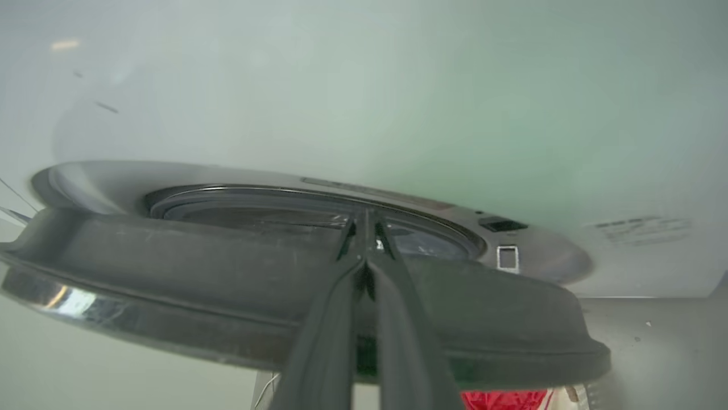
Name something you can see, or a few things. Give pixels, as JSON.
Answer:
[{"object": "washing machine door", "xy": [170, 296]}]

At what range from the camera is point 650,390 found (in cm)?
40.0

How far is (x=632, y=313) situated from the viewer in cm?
43.7
